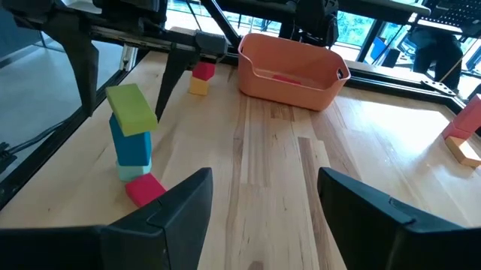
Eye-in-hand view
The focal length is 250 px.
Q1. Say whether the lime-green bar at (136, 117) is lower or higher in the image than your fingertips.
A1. Higher.

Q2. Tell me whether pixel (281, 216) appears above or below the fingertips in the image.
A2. Below.

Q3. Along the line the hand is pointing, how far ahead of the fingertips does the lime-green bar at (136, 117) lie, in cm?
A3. 10.6

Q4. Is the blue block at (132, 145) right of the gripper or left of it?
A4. left

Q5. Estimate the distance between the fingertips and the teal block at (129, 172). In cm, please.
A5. 21.1

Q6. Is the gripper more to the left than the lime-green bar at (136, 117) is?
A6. No.

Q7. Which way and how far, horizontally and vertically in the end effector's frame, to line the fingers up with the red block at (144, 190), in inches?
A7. left 4.7, down 3.6

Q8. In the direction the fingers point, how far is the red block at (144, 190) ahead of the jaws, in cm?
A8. 12.7

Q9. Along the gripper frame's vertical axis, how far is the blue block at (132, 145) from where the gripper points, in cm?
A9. down 3.8

